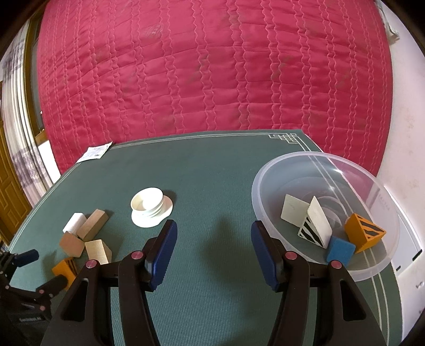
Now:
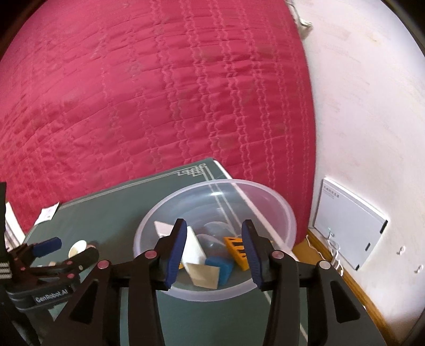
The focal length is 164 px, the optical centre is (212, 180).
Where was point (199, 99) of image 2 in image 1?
[299, 68]
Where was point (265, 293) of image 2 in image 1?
[371, 278]
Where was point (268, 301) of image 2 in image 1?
[372, 286]
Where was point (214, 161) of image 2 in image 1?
[305, 134]
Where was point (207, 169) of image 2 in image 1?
[300, 140]
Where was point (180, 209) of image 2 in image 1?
[289, 175]
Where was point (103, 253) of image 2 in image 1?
[183, 208]
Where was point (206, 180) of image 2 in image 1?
[303, 150]
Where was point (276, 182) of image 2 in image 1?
hidden
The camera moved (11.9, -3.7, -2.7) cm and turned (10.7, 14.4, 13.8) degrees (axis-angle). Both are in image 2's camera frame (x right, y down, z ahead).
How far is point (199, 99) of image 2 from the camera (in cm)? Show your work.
Same point in image 1: (299, 68)
Lens distortion: too large to triangulate
Depth by eye ~ 46.9 cm
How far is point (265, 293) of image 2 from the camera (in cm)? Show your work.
Same point in image 1: (371, 278)
Lens distortion: too large to triangulate
Depth by eye ~ 14.2 cm
